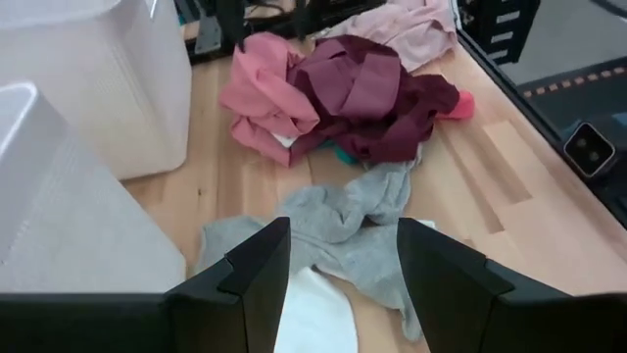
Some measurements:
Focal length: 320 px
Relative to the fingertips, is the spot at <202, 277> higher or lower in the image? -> lower
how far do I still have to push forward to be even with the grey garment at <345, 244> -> about 16.3 centimetres
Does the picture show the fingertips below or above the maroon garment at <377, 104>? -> below
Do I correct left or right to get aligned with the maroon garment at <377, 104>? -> right
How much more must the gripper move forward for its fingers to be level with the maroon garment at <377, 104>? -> about 28.1 centimetres
